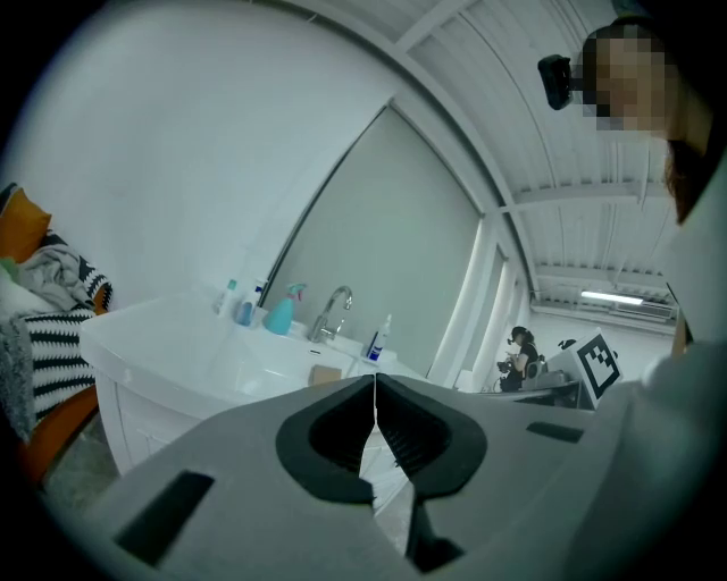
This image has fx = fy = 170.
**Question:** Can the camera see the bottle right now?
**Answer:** Yes

